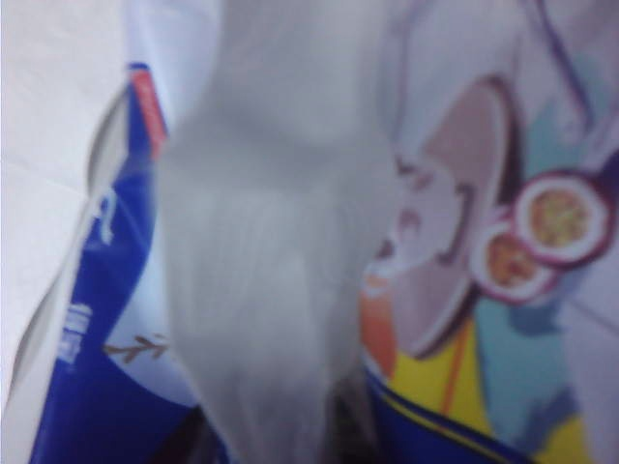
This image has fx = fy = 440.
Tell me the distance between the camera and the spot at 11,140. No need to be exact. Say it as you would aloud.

One hundred fifty-four millimetres

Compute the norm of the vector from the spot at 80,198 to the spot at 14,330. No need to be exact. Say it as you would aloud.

Forty-nine millimetres

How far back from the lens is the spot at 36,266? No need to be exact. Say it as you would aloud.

One hundred forty-seven millimetres

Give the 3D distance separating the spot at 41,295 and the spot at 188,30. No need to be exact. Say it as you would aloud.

Ninety-eight millimetres

